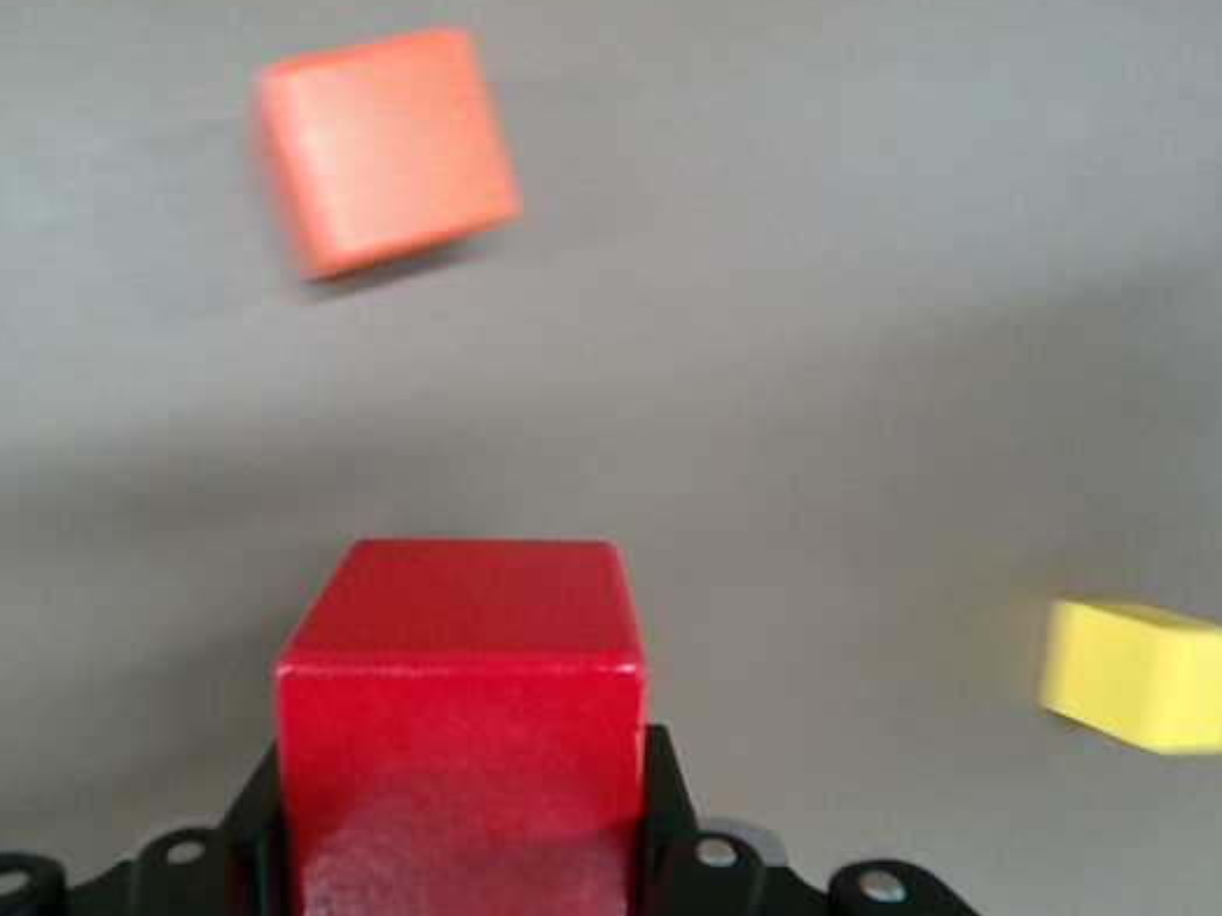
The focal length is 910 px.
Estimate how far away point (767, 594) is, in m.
0.338
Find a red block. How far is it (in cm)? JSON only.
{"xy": [459, 681], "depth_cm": 12.6}
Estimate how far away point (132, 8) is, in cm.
24.7
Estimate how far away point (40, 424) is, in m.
0.246
